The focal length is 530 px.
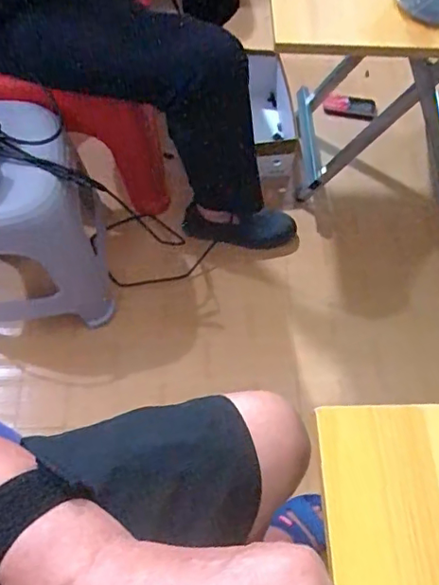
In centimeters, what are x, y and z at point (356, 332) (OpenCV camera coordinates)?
(27.9, 8.3, 106.5)

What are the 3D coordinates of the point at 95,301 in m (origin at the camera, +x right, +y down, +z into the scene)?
(-0.240, 0.020, 1.055)

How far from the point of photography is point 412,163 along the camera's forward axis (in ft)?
4.20

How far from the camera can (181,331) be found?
3.538 feet

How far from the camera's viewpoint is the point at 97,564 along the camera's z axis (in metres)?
0.20

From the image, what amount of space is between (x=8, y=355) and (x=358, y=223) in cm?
77.5

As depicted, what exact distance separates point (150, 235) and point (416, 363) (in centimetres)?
61.2

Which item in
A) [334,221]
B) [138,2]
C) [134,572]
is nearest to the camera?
[134,572]

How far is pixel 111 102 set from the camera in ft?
3.37

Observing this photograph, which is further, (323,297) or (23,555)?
(323,297)

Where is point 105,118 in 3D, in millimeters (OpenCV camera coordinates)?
(-214, -327, 1058)

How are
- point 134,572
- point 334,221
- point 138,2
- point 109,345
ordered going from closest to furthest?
1. point 134,572
2. point 138,2
3. point 109,345
4. point 334,221

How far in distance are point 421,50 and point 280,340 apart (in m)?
0.56

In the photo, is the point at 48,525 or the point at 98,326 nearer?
the point at 48,525

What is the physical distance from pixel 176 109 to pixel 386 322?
0.58 meters

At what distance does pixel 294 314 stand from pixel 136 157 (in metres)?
0.46

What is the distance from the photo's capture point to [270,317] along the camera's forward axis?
1.08 metres

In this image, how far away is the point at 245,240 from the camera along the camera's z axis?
1.16 m

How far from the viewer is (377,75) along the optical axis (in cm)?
135.4

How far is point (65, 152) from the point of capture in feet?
3.01

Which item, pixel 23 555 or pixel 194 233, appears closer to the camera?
pixel 23 555

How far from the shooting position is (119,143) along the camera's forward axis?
1.10 meters

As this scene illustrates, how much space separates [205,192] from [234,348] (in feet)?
1.12
